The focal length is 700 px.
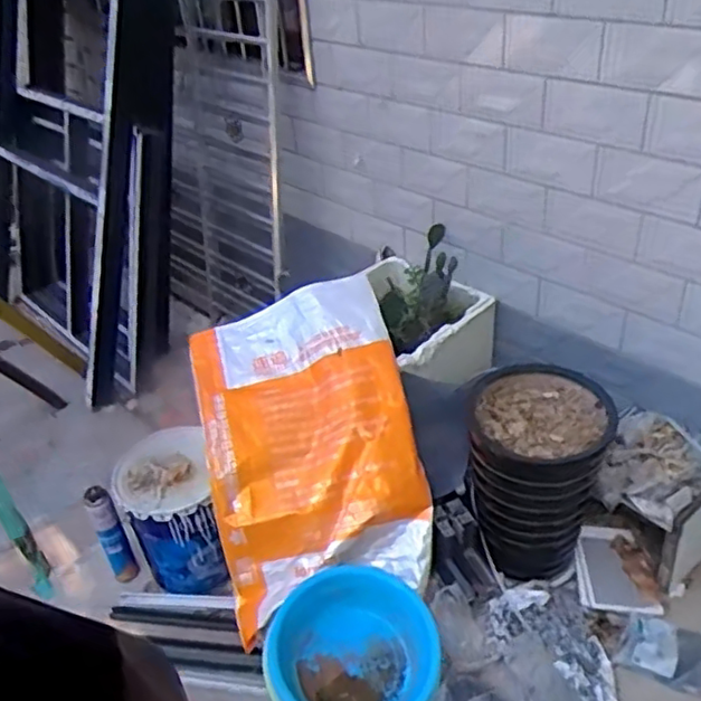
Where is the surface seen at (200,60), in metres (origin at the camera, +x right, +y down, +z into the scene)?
(-0.558, -1.079, 2.609)

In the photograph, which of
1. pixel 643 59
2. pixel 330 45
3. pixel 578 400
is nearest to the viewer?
pixel 643 59

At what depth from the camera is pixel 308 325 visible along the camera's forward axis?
1.874 meters

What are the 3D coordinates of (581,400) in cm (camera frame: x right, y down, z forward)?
(53.2, 11.6, 161.3)

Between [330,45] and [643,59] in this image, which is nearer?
[643,59]

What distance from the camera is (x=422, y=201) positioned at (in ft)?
6.856

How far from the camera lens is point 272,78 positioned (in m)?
2.278

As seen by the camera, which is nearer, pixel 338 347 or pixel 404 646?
pixel 404 646

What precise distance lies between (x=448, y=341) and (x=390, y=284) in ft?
0.927

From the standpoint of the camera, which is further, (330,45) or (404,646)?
(330,45)

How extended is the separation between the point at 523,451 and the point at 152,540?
3.033ft

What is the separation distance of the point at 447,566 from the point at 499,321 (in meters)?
0.717

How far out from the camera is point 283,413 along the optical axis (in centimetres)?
180.3

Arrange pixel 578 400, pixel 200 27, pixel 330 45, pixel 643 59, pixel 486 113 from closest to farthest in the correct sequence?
pixel 643 59, pixel 578 400, pixel 486 113, pixel 330 45, pixel 200 27

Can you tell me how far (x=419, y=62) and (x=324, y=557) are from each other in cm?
128.9

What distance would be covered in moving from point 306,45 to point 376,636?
167.3 centimetres

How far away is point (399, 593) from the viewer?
63.83 inches

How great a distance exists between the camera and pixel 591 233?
1764 mm

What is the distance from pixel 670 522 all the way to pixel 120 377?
203.7 centimetres

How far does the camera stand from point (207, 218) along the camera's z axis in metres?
2.771

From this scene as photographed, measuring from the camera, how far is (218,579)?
1851mm

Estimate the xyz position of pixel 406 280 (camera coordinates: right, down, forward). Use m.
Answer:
(0.175, -0.221, 2.198)

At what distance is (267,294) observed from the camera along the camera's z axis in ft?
9.198
